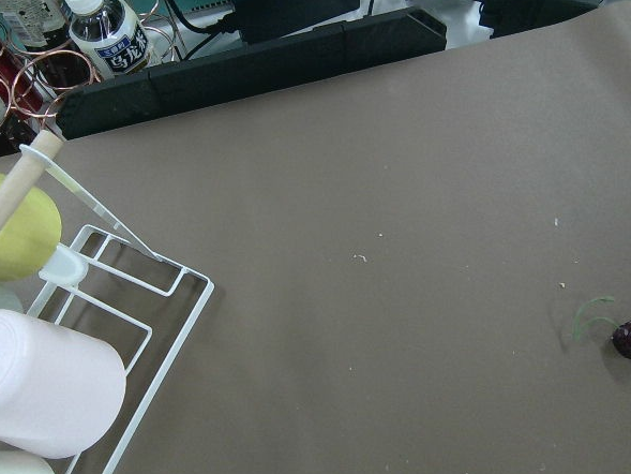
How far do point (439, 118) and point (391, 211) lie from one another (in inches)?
4.24

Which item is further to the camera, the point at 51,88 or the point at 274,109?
the point at 51,88

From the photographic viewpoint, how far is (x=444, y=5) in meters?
0.648

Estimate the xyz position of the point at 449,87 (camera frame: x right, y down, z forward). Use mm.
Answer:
(129, -144, 481)

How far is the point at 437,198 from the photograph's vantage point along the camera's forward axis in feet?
1.433

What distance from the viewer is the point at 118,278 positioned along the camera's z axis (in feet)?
1.400

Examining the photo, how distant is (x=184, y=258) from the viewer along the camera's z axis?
43.0 cm

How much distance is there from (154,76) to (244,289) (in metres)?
0.211

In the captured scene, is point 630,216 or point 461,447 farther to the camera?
point 630,216

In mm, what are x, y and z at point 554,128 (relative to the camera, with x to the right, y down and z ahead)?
(217, -99, 456)

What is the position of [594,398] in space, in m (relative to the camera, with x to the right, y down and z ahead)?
(0.203, 0.118, 0.367)

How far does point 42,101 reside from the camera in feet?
1.972

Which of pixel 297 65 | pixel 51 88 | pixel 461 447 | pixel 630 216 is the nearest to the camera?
pixel 461 447

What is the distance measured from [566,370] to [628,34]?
13.30 inches

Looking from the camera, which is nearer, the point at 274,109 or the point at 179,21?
the point at 274,109

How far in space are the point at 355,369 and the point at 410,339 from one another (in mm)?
49

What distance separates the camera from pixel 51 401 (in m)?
0.255

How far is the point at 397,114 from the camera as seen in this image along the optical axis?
0.473 m

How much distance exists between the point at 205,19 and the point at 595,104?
1.519ft

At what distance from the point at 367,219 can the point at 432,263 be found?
0.066 m

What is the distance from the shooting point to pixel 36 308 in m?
0.412

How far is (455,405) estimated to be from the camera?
37.0cm

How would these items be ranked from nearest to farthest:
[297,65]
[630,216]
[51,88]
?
1. [630,216]
2. [297,65]
3. [51,88]
